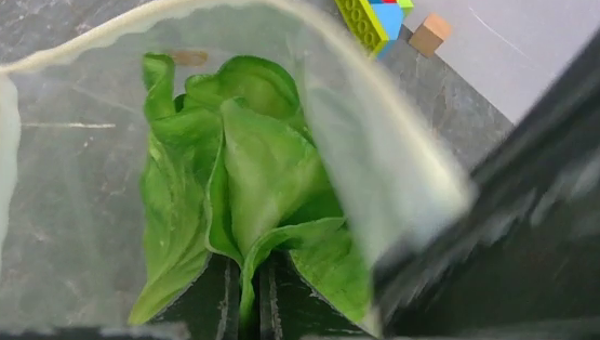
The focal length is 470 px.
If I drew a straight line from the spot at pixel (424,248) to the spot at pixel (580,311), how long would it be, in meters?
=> 0.026 m.
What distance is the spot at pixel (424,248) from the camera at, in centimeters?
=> 8.5 cm.
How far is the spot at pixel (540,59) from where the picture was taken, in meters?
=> 0.534 m.
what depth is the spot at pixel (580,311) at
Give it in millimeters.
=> 80 mm.
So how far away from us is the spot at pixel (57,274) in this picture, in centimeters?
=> 29.1 cm.
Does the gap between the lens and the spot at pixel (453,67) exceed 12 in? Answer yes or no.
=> Yes.
